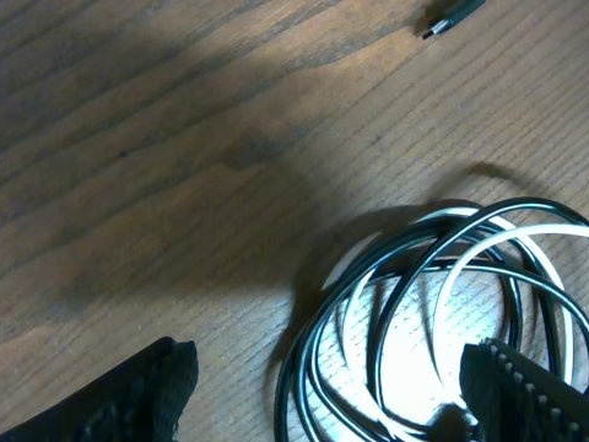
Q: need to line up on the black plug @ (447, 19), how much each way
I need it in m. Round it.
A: To line the gripper up with the black plug @ (447, 19), it should move 0.04 metres right and 0.07 metres up.
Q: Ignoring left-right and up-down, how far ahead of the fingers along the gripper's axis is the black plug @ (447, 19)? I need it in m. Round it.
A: Depth-wise, along the approach, the black plug @ (447, 19) lies in front of the fingers by 0.09 metres.
